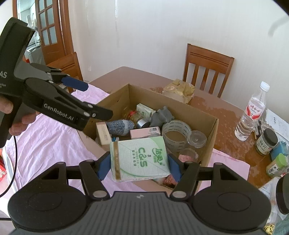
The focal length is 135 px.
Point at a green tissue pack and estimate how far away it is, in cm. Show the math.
Pixel: (140, 160)
Edges: (110, 163), (167, 155)
Size in pixels = √((167 − 110)² + (163 − 155)²) = 58 px
Real size ≈ 5.5 cm
Depth = focal length × real size / size in pixels = 135 × 5.5 / 58 = 12.8 cm
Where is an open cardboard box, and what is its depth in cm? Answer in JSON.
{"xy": [215, 130], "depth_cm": 27.7}
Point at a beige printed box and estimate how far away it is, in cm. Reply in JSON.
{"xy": [103, 133], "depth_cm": 30.3}
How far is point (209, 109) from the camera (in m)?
0.497
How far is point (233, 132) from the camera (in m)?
0.408
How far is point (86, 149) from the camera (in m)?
0.360
